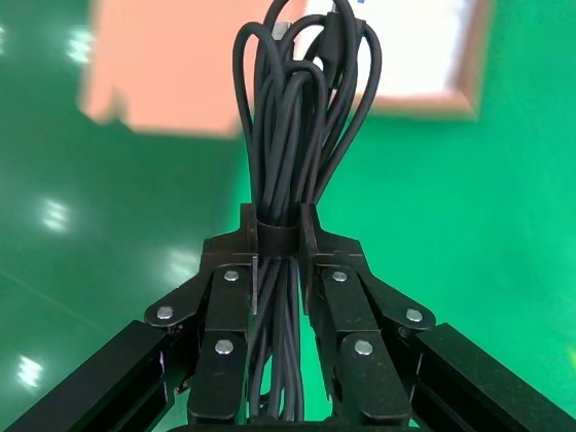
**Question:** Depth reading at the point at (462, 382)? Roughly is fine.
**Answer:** 4 inches

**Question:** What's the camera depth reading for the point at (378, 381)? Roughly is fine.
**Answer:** 3 inches

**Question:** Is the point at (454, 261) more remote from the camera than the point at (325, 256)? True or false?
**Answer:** True

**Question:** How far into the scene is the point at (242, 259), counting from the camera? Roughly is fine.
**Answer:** 5 inches

